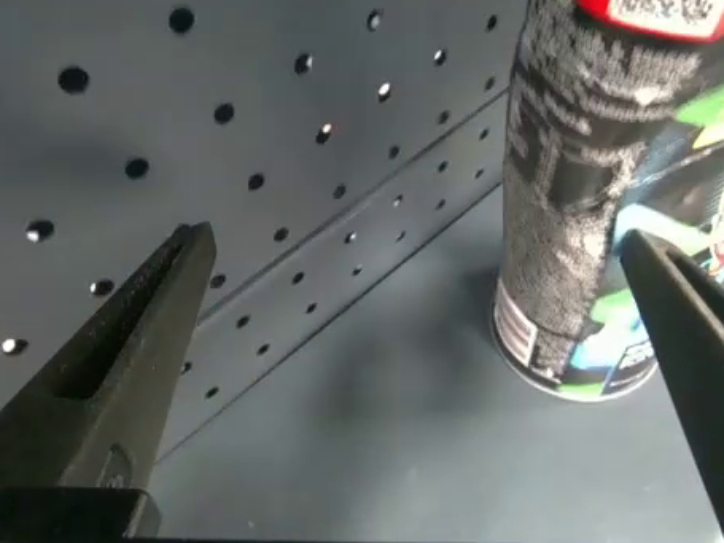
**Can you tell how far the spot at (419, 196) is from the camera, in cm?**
The spot at (419, 196) has a depth from the camera of 20.9 cm.

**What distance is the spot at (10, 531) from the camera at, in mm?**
The camera is separated from the spot at (10, 531) by 60 mm.

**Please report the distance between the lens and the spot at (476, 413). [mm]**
The distance between the lens and the spot at (476, 413) is 193 mm.

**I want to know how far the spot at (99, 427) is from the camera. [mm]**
Looking through the camera, the spot at (99, 427) is about 76 mm away.

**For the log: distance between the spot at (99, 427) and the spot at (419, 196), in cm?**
The distance separating the spot at (99, 427) and the spot at (419, 196) is roughly 15.5 cm.

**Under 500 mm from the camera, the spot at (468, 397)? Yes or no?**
Yes.

